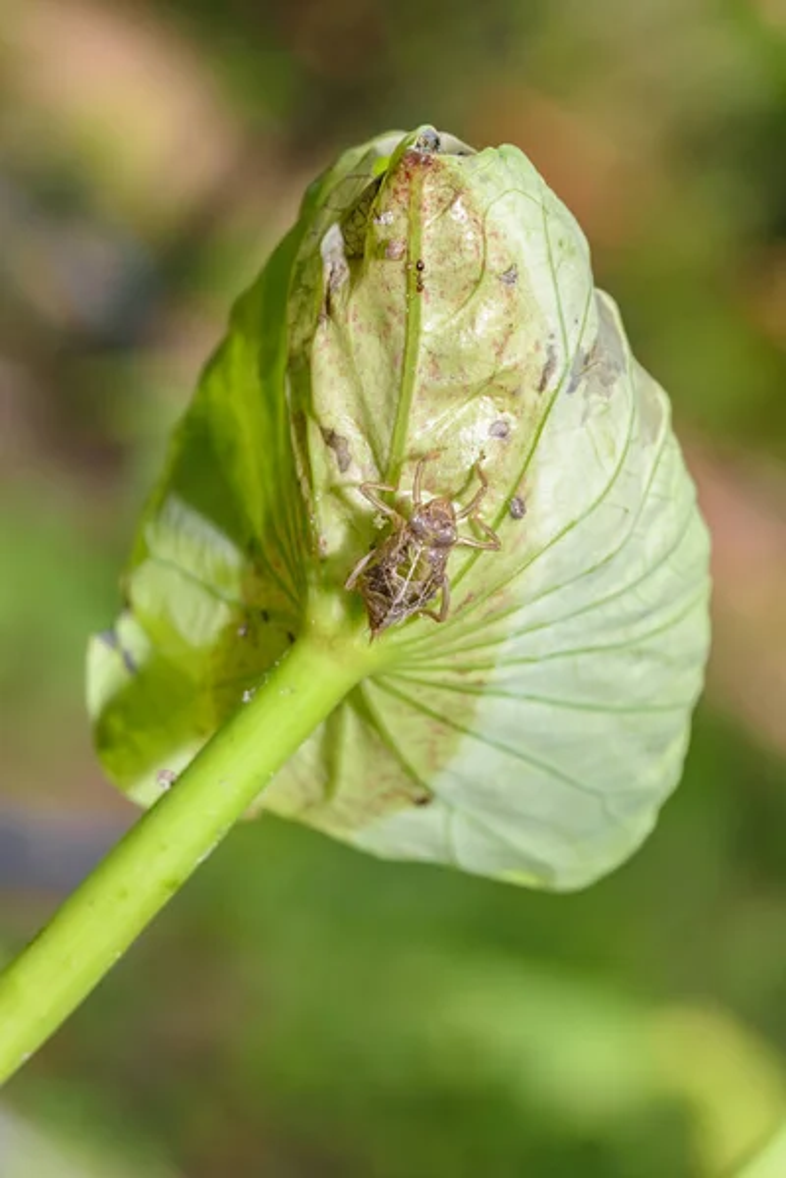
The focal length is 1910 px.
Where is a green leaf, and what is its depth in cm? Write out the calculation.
Location: (527, 623)
Edges: (397, 134), (456, 864)
Size in pixels = √((456 − 397)² + (864 − 134)²) = 732 px
Real size ≈ 8.6 cm
Depth = focal length × real size / size in pixels = 1910 × 8.6 / 732 = 22.4 cm
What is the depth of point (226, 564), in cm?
23.9
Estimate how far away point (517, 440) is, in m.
0.204
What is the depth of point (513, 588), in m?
0.213
